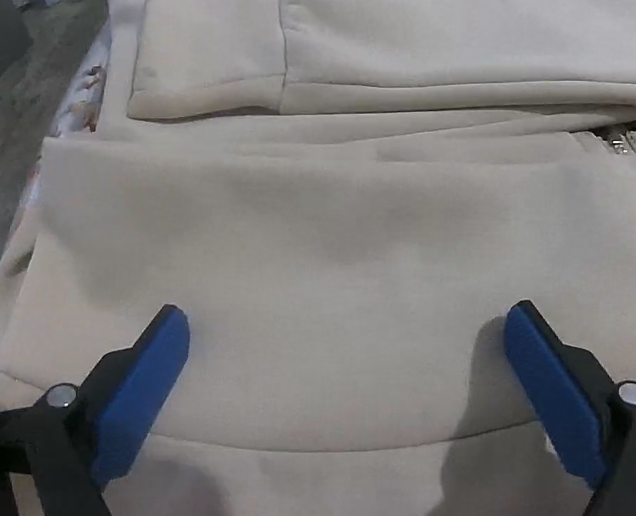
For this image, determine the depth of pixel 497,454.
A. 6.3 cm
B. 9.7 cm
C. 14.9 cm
B. 9.7 cm

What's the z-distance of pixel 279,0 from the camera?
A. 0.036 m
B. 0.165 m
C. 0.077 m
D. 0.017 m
B. 0.165 m

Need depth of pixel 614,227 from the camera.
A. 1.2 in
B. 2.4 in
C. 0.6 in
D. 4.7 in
D. 4.7 in

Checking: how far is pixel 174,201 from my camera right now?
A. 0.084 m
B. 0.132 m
B. 0.132 m

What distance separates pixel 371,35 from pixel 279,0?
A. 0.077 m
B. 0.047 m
B. 0.047 m

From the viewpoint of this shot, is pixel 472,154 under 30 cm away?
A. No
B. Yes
B. Yes

